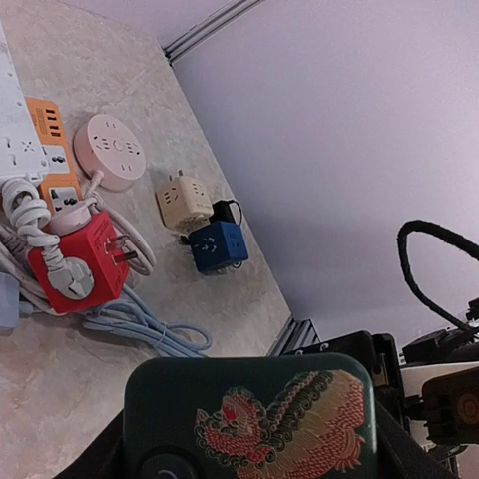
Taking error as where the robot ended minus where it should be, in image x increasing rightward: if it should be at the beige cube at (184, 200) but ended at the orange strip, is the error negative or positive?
Negative.

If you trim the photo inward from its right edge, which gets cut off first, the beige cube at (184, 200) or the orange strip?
The beige cube.

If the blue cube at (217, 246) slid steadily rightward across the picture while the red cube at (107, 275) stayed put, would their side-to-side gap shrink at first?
No.

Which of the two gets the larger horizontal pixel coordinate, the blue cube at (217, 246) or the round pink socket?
The blue cube.

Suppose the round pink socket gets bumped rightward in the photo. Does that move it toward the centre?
Yes.

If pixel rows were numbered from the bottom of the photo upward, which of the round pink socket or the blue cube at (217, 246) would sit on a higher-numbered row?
The round pink socket.

